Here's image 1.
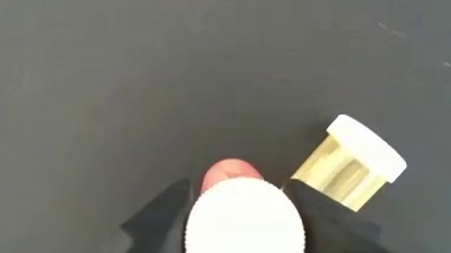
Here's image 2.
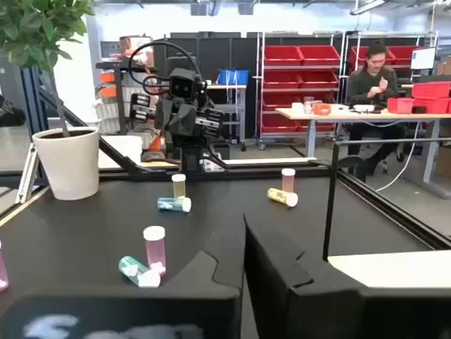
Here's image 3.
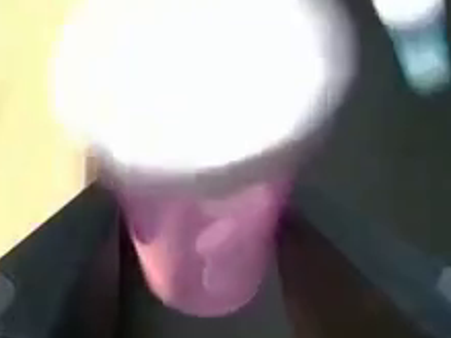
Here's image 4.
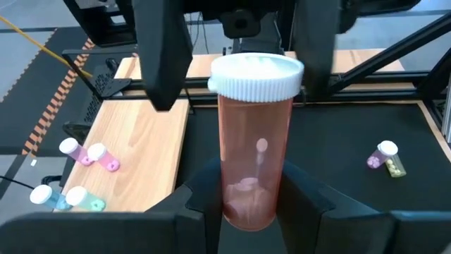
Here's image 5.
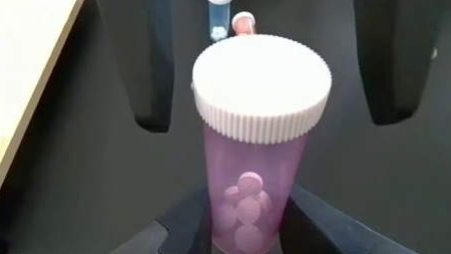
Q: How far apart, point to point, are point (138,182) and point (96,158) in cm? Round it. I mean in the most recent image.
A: 5
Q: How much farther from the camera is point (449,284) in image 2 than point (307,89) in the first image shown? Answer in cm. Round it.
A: 17
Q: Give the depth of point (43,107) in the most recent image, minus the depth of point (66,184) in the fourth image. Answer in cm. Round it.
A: -6
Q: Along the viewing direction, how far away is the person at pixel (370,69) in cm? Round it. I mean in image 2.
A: 291
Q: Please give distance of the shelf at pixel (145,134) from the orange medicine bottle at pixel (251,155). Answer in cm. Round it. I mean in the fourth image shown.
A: 41
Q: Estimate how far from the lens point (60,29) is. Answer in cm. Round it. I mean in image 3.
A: 39
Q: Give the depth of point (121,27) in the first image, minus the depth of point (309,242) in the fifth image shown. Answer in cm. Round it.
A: 6
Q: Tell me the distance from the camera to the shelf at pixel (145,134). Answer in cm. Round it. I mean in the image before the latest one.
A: 45
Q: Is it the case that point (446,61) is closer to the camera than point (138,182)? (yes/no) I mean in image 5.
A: No.
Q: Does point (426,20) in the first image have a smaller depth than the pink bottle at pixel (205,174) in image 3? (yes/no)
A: No.
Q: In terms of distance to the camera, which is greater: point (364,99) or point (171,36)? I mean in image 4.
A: point (364,99)
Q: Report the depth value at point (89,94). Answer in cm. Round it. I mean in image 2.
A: 409
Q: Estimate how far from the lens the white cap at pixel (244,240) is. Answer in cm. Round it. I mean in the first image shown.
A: 8
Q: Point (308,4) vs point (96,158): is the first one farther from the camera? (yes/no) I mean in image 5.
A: Yes.
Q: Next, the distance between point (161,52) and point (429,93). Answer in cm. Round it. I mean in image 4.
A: 63
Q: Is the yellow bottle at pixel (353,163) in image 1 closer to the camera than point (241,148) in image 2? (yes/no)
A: Yes.
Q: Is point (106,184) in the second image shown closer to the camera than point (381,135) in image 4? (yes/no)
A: No.
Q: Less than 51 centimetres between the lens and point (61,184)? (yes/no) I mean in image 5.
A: Yes.
